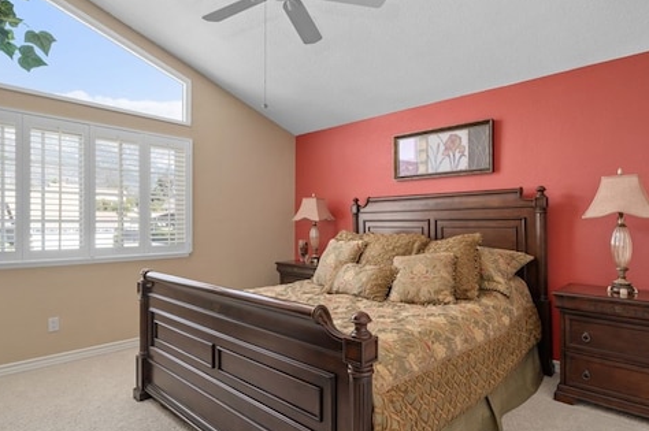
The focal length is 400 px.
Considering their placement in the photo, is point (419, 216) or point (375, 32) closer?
point (375, 32)

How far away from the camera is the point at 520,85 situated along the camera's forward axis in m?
3.40

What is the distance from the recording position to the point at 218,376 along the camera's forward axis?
2231 millimetres

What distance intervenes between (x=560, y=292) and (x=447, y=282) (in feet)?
2.66

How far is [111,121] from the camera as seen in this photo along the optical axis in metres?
4.07

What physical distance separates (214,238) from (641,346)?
4.06 m

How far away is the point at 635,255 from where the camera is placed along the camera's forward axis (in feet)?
9.07

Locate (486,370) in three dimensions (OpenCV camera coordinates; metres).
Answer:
(0.97, 0.92, 2.29)

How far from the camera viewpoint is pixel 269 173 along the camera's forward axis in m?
5.25

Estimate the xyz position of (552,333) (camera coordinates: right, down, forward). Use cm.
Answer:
(189, 97, 316)

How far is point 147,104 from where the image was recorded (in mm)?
4348

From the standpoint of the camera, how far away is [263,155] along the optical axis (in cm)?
520

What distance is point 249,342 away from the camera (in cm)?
200

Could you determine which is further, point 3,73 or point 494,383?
point 3,73

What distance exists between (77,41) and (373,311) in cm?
373

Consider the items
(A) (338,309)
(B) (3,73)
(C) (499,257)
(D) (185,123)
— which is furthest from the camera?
(D) (185,123)

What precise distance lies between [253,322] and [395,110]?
3.08m

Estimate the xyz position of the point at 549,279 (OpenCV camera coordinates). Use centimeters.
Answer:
(187, 53, 318)

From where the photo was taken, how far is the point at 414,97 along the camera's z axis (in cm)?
401

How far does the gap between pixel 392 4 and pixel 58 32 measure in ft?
10.0

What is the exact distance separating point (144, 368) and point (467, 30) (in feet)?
11.2

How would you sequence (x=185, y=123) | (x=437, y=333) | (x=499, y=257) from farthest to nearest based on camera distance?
(x=185, y=123) → (x=499, y=257) → (x=437, y=333)

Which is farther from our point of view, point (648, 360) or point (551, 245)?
point (551, 245)
